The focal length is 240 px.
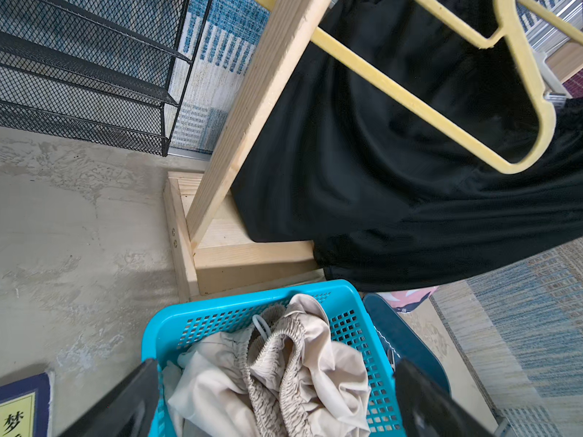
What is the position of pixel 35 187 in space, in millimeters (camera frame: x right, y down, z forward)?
(-377, -43, 341)

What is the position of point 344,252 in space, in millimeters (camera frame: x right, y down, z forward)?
(99, 60, 476)

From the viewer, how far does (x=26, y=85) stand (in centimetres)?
34.2

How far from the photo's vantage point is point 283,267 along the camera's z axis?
0.499m

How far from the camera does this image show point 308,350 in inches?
12.35

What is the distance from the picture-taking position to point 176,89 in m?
0.447

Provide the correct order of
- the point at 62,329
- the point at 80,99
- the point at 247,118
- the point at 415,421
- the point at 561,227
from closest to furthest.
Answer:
1. the point at 415,421
2. the point at 247,118
3. the point at 62,329
4. the point at 561,227
5. the point at 80,99

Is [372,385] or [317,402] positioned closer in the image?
[317,402]

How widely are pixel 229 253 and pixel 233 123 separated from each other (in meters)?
0.252

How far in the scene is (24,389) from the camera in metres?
0.244

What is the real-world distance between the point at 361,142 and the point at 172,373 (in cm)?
37.5

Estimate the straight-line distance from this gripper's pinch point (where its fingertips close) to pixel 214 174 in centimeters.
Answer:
24.6

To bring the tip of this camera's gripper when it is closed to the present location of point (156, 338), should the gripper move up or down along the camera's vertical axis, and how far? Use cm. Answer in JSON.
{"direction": "down", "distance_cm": 6.8}

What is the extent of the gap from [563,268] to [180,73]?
866 millimetres

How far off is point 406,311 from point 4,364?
2.190 feet

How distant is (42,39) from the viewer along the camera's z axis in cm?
32.5

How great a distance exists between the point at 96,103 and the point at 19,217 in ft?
0.656

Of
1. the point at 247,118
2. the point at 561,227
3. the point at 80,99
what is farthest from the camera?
the point at 80,99

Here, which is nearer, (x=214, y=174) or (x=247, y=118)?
(x=247, y=118)

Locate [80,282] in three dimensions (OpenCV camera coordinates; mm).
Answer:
(-284, 80, 318)

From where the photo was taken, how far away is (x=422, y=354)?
0.088 meters

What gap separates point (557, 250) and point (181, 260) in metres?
0.764

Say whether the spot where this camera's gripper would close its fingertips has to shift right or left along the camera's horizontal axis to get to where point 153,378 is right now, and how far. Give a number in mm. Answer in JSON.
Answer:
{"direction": "left", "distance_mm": 42}

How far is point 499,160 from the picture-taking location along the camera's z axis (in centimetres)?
27.4

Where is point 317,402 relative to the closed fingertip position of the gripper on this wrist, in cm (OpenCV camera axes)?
(3.6, 17.0, 22.1)

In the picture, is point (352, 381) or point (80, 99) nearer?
point (352, 381)

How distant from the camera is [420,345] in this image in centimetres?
51.1
